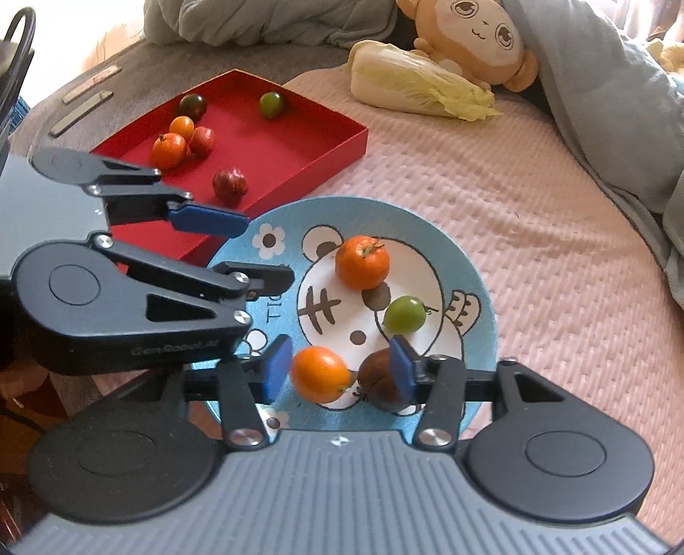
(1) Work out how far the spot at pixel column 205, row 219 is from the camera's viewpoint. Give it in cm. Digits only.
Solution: 17.5
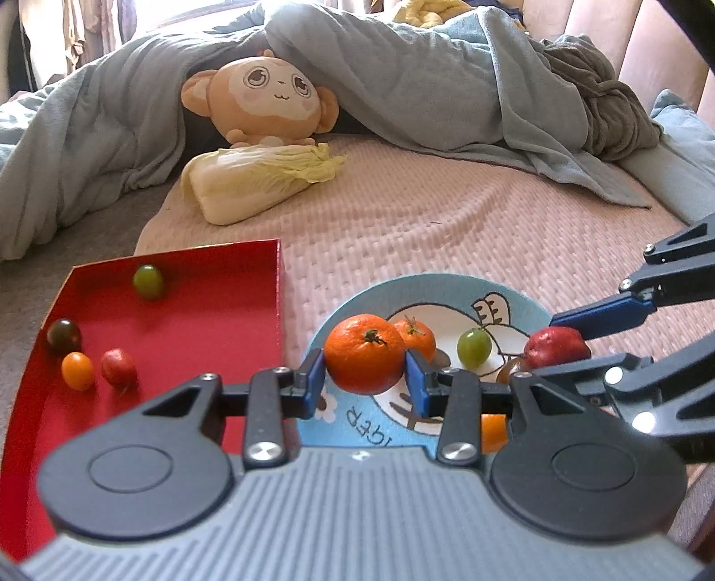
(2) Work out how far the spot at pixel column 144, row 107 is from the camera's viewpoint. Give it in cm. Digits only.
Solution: 38.4
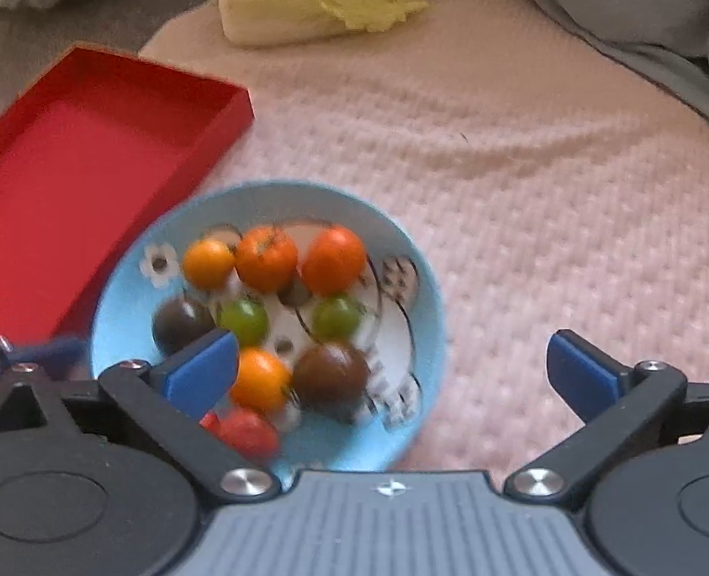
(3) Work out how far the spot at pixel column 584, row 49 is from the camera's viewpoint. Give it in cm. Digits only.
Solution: 39.0
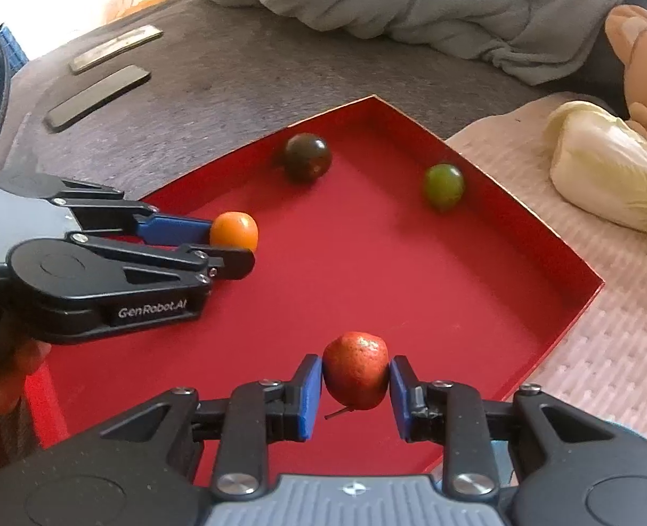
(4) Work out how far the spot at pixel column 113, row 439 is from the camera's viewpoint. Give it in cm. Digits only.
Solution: 6.4
